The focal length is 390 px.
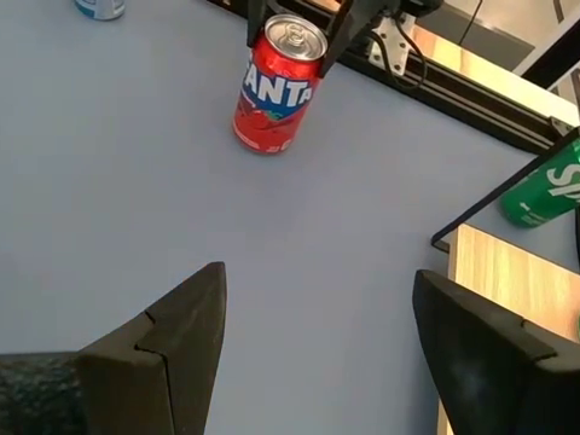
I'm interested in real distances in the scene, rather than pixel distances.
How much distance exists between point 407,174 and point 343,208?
10.4 centimetres

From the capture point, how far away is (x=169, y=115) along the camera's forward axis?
1.316 feet

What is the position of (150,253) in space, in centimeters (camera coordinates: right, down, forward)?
(-11.6, 3.0, 32.7)

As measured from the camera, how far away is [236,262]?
345 mm

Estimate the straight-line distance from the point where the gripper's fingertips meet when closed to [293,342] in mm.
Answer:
234

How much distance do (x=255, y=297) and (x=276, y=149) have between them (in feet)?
0.502

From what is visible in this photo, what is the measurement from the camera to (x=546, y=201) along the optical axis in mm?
423

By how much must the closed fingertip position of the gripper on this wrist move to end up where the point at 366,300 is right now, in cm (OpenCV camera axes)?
(6.1, 5.8, 25.7)

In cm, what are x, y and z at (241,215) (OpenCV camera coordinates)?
(-4.6, -0.2, 36.9)

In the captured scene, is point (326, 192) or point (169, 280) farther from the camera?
point (326, 192)

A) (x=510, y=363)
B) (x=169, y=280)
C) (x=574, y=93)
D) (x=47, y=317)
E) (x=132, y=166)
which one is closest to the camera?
(x=510, y=363)

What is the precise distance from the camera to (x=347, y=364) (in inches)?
13.02

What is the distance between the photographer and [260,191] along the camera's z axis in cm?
38.9

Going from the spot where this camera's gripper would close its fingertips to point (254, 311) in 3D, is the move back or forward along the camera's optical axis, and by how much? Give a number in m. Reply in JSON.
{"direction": "forward", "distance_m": 0.220}

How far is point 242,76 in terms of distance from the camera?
0.459 m

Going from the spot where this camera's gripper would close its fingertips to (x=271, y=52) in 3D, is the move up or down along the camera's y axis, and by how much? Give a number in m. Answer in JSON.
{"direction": "up", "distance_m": 0.150}

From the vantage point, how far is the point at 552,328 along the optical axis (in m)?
0.355

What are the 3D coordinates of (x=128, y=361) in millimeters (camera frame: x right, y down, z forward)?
(-22, 20, 54)

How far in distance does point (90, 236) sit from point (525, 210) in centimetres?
45.0

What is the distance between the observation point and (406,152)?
0.476 meters

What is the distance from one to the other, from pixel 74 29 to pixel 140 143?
16.5 centimetres

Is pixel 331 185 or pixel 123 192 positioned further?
pixel 331 185

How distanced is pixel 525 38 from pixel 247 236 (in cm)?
301.0

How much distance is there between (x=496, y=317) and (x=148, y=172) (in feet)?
1.114

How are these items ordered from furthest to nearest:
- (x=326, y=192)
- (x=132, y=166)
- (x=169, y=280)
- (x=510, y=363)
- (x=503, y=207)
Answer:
(x=503, y=207) > (x=326, y=192) > (x=132, y=166) > (x=169, y=280) > (x=510, y=363)

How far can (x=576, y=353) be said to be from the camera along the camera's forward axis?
0.209 feet
